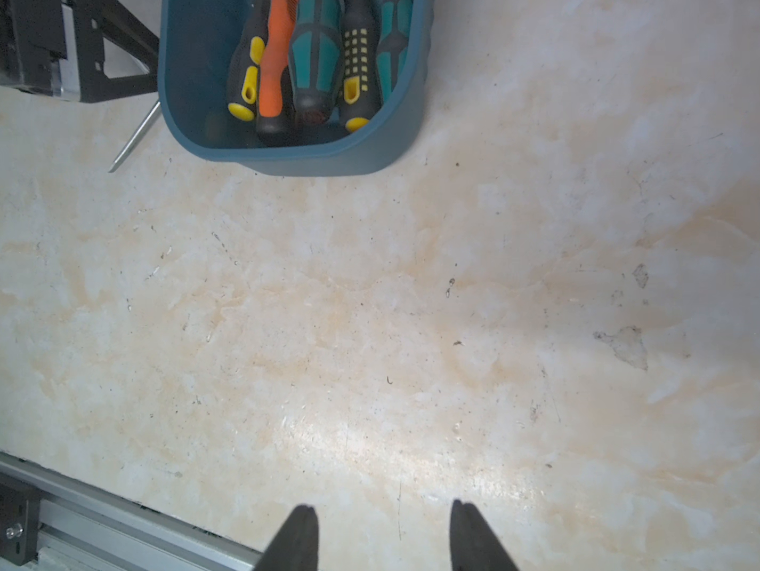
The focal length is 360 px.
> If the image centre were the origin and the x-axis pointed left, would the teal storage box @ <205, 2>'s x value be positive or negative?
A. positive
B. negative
A
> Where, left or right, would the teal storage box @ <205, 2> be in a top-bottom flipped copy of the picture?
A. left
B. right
A
